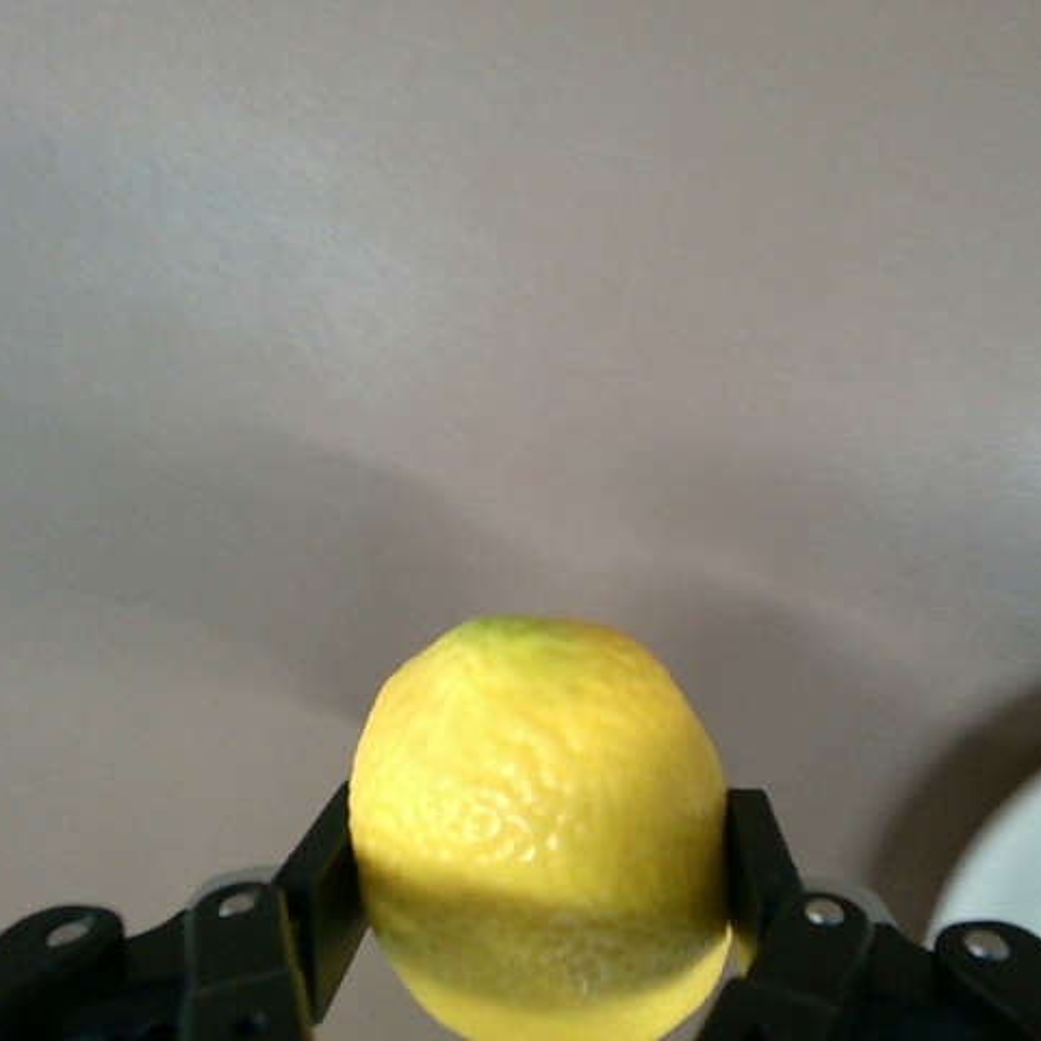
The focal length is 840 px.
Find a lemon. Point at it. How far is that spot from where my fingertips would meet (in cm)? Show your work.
Where the fingertips would meet: at (554, 847), depth: about 16.4 cm
Lemon: at (541, 786), depth: about 12.0 cm
Ahead = object depth - fingertip depth = 12.0 - 16.4 = -4.4 cm
Right of the fingertips: about 0.1 cm
Down from the fingertips: about -2.6 cm
Straight-line distance = sqrt(ahead^2 + right^2 + down^2) = sqrt((-4.4)^2 + 0.1^2 + (-2.6)^2) = 5.1 cm
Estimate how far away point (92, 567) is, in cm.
25.6
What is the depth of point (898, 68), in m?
0.228
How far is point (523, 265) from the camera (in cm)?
23.9
